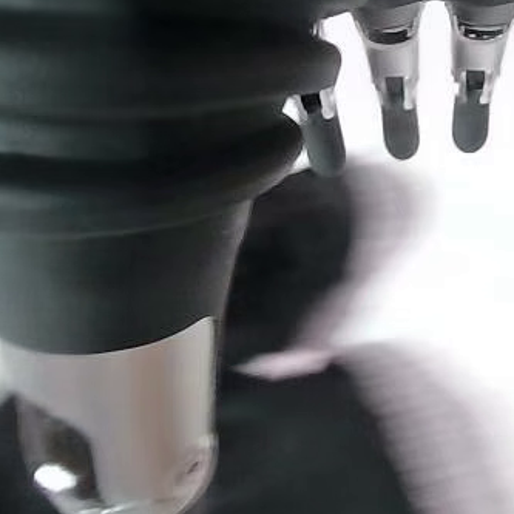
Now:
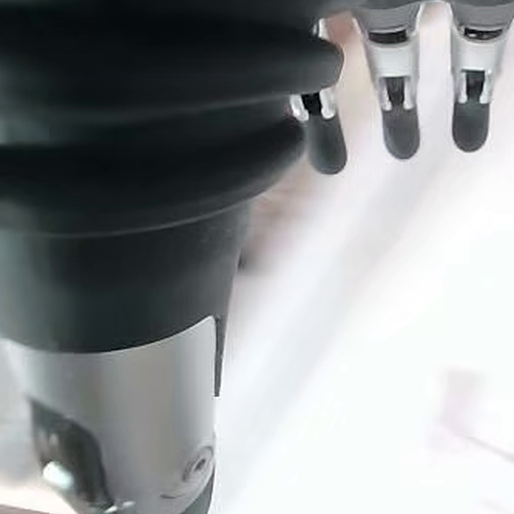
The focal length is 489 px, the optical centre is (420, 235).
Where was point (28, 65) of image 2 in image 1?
on the gripper
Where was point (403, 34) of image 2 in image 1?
on the gripper
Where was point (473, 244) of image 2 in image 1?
hidden
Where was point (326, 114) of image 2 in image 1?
on the gripper
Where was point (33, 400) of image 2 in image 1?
on the gripper
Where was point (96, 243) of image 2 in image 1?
on the gripper
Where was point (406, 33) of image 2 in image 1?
on the gripper
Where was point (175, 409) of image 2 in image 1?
on the gripper
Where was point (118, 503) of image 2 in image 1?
on the gripper
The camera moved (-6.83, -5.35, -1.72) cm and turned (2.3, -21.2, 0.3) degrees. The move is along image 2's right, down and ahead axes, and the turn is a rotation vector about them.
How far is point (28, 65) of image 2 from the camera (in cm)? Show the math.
Same point in image 1: it moves with the camera, so can't triangulate
Depth by eye ≈ 4.1 cm
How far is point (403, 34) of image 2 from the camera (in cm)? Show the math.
Same point in image 1: it moves with the camera, so can't triangulate
Depth by eye ≈ 13.0 cm
